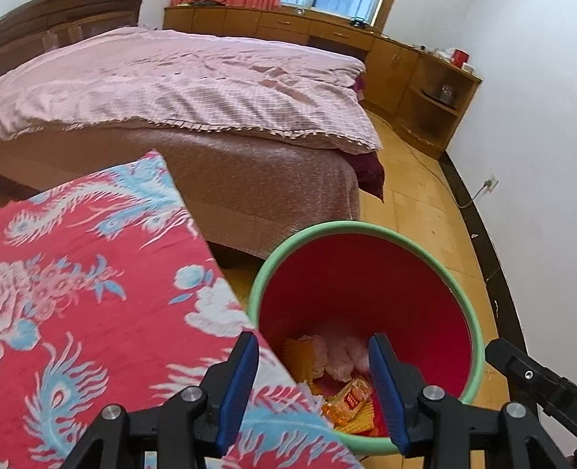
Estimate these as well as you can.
Camera-to-trash bin located at (358, 229) range in mm? Answer in a sentence.
Its depth is about 322 millimeters.
What is the distance between the camera and the bed located at (181, 88) in mm? Tell me briefly.
666 millimeters or so.
Which one's nearer, point (224, 45) or point (535, 255)? Tell me briefly.
Should be point (535, 255).
